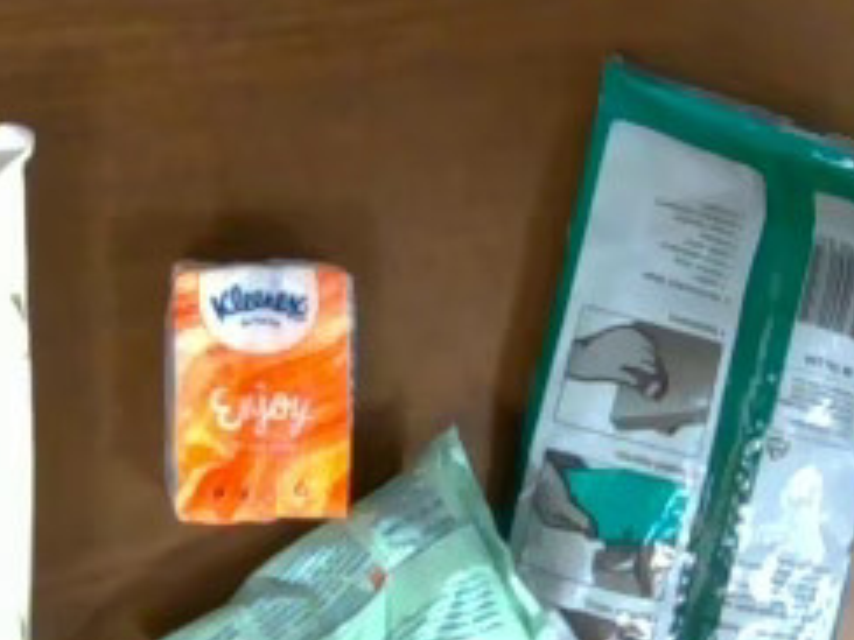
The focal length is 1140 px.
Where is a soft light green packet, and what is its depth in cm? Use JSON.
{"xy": [383, 631], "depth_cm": 33.2}
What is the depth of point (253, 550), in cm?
35.8
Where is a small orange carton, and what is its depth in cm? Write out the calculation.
Location: (257, 316)
Endpoints: (260, 264), (260, 519)
Span in the image = 519 − 264 = 255 px
Actual span ≈ 7.5 cm
Depth = focal length × actual span ÷ span in the image = 1140 × 7.5 ÷ 255 = 33.5 cm
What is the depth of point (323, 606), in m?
0.34
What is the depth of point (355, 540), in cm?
33.8
